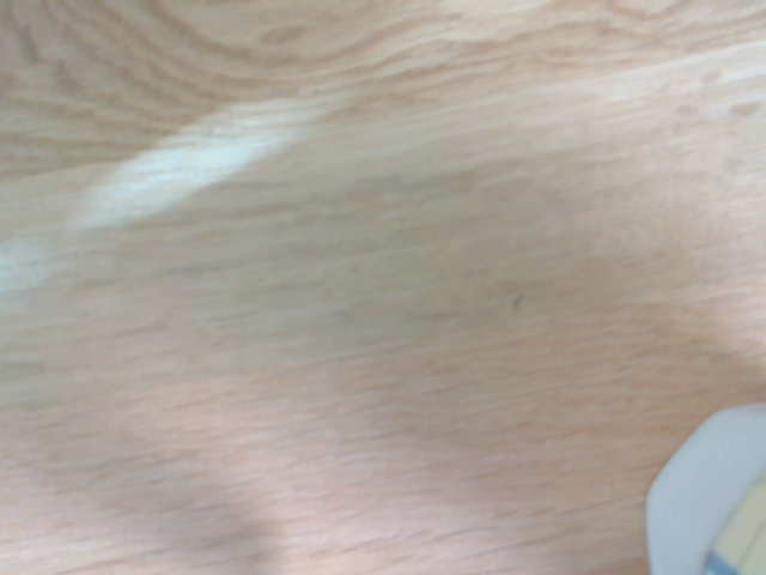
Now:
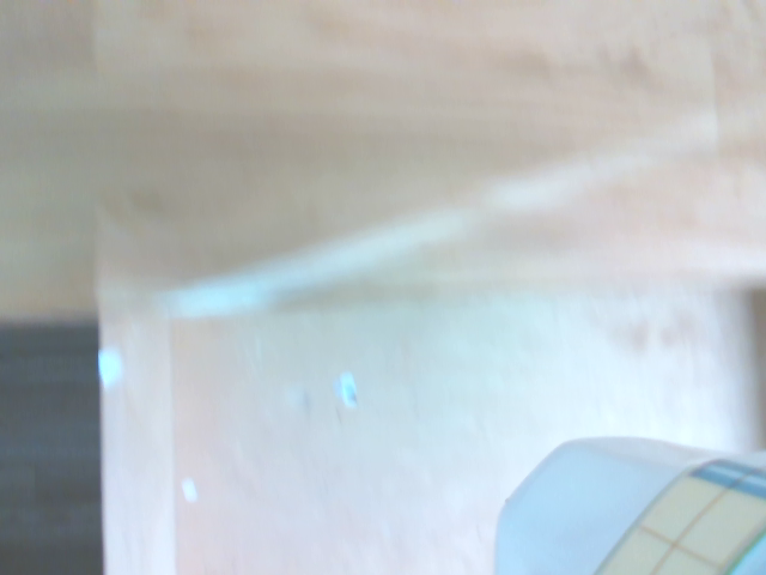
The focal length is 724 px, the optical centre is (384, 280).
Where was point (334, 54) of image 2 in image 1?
out of view
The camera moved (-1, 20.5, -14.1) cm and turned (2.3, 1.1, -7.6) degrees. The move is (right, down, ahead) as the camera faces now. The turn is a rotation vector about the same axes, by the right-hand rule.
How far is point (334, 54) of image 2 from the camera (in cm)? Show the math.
Match in image 1: out of view, so can't triangulate
Depth by eye: about 29.8 cm
